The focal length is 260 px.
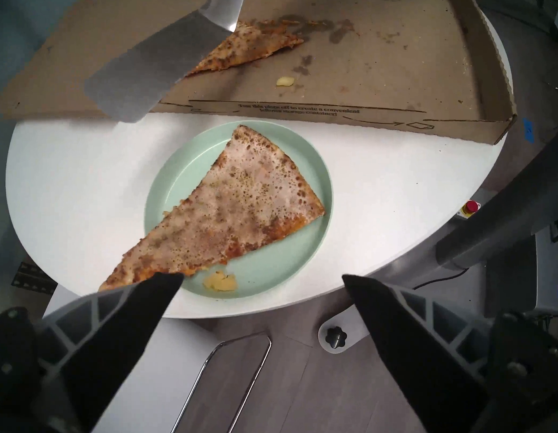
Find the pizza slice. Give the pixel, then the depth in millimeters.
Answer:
(229, 213), 239 millimeters

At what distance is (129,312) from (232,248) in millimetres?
150

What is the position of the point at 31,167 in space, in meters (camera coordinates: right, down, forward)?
(-0.396, -0.078, 0.343)

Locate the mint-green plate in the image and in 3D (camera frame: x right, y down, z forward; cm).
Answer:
(292,261), at (1.3, 3.9, 22.4)

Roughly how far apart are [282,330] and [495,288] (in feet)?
2.27

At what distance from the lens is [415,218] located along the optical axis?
0.756 ft

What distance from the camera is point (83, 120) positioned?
0.36 m

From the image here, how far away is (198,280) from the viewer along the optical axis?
228mm

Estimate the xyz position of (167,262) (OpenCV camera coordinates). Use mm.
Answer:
(-96, 40, 217)

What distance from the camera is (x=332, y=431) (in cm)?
75.5

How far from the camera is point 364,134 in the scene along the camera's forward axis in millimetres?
272

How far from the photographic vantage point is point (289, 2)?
0.39 m

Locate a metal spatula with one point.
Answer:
(158, 68)

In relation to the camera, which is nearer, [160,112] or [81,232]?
[81,232]

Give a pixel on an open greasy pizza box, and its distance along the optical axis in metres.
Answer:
(385, 38), 0.323 metres

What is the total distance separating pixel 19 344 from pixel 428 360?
3.91 inches

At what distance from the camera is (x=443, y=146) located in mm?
254

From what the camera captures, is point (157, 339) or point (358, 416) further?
point (358, 416)

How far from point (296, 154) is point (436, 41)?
26.4cm

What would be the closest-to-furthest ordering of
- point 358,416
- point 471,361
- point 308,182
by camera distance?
point 471,361, point 308,182, point 358,416

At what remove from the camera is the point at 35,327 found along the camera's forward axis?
0.06 metres
